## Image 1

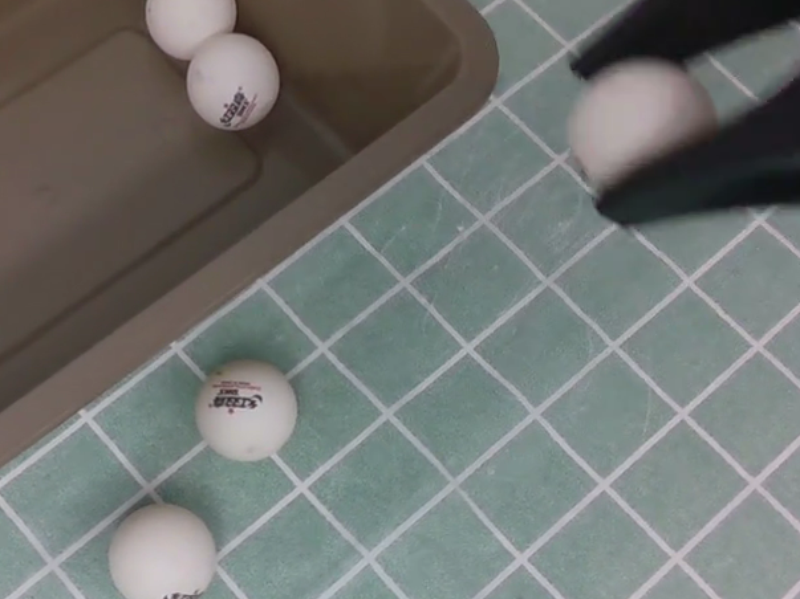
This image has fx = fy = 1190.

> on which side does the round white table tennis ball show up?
left
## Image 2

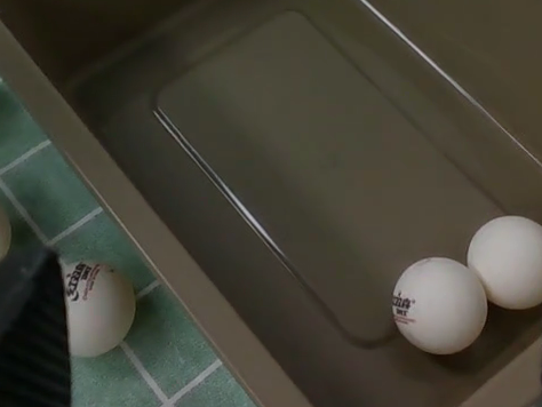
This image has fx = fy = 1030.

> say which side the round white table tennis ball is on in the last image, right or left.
right
